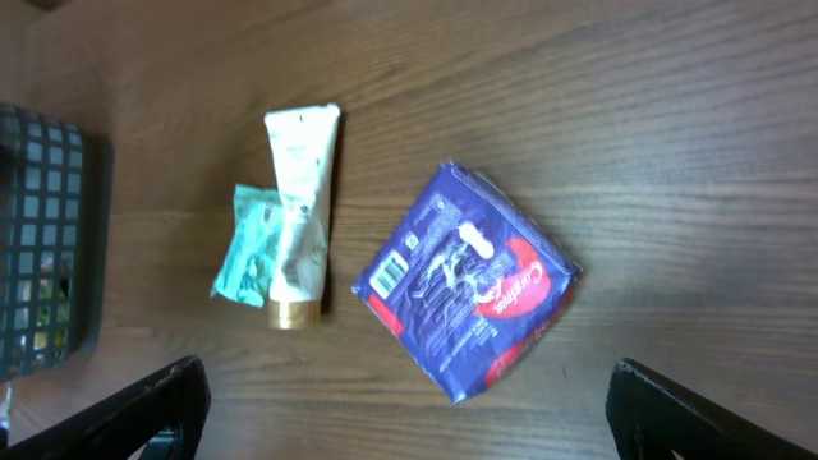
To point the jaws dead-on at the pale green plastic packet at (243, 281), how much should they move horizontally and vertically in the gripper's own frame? 162 millimetres to the left, 147 millimetres down.
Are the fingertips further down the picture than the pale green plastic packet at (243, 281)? Yes.
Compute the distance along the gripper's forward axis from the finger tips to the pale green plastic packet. 277 millimetres.
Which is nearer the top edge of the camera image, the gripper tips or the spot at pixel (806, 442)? The gripper tips.
